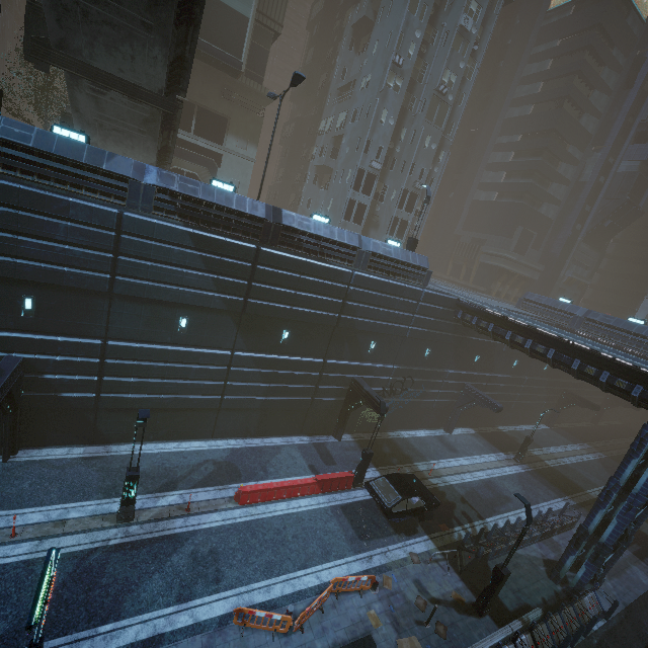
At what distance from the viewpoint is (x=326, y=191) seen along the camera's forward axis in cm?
3975

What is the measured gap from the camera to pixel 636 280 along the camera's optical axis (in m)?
58.5

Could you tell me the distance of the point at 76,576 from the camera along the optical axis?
37.0 feet

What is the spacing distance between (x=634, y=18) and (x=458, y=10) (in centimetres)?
3076

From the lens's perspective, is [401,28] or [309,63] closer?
[401,28]

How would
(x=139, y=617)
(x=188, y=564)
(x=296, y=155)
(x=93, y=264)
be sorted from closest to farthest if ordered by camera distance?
(x=139, y=617) < (x=188, y=564) < (x=93, y=264) < (x=296, y=155)

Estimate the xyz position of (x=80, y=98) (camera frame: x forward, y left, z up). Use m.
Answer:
(16.69, 12.54, 11.60)

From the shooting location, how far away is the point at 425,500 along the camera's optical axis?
17328mm

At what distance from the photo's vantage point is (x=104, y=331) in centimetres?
1512

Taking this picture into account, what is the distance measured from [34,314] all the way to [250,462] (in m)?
12.7

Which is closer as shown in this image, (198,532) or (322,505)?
(198,532)

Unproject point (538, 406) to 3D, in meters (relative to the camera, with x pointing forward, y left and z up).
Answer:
(36.34, -24.02, -9.26)

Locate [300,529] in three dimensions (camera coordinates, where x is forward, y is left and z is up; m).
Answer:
(15.66, 1.15, -9.91)

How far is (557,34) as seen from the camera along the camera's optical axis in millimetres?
43844

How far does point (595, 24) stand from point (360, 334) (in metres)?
52.2

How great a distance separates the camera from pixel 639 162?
44.2 metres

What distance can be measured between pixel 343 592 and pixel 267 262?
15.3 meters

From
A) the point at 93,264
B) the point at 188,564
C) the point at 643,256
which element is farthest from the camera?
the point at 643,256

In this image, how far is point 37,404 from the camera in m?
14.8

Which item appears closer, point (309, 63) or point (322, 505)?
point (322, 505)

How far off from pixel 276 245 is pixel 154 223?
5.84m

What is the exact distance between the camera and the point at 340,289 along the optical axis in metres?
19.6

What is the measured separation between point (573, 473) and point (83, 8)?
43.9 m
